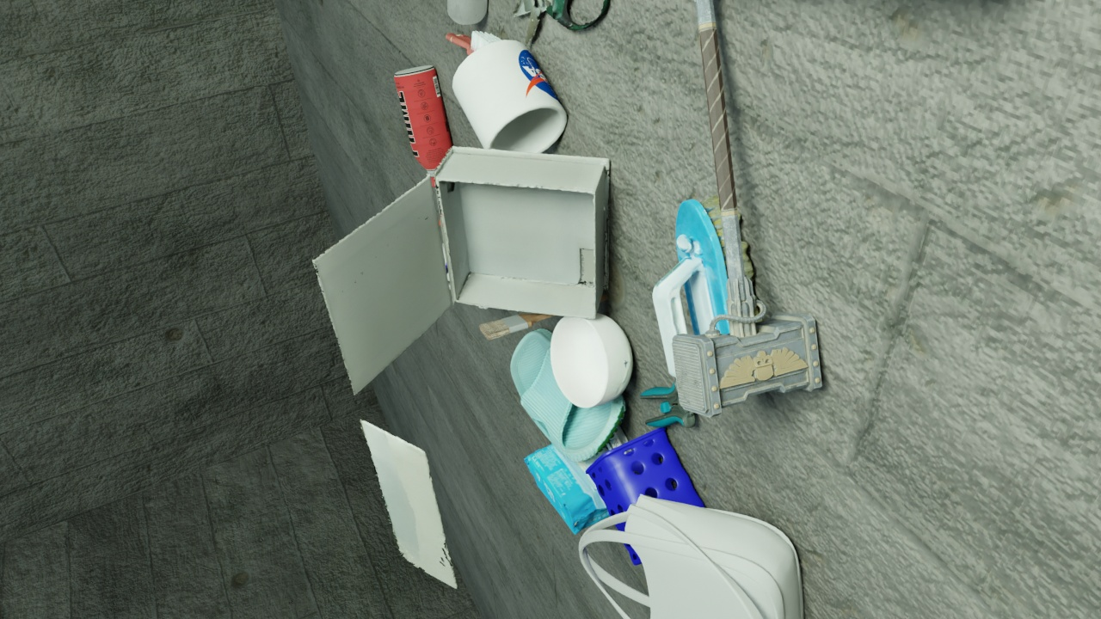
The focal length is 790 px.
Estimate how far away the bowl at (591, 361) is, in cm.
87.0
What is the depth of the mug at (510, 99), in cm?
83.9
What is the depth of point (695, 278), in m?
0.59
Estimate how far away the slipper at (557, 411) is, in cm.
99.3
